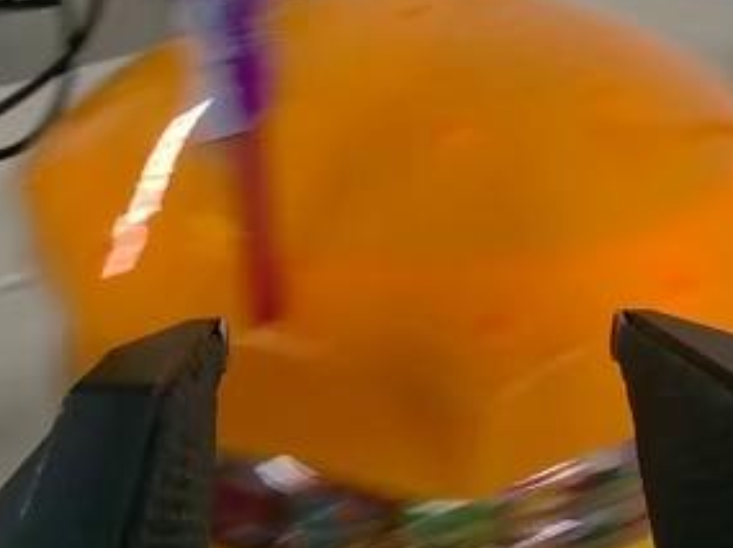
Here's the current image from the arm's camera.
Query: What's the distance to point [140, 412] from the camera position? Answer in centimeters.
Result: 7.4cm
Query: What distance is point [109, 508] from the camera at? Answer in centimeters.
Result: 6.5cm
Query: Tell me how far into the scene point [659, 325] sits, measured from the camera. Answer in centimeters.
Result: 9.5cm
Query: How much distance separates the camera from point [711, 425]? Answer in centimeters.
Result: 7.8cm
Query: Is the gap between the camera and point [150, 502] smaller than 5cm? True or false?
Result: False
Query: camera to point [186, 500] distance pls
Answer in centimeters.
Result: 7.8cm
